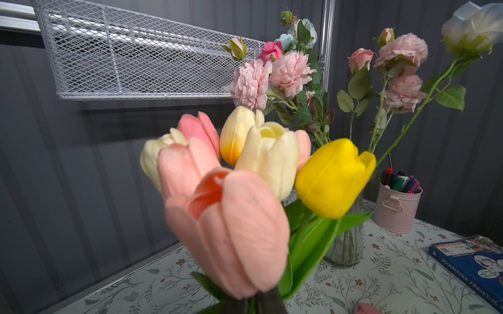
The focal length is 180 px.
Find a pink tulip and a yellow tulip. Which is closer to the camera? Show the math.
Pink tulip: pixel (198, 127), depth: about 13.9 cm
Yellow tulip: pixel (334, 175), depth: about 9.3 cm
Compare the depths: 9.3 < 13.9
Closer to the camera: yellow tulip
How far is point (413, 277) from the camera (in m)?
0.366
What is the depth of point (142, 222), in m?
0.424
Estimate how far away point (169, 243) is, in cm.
47.9
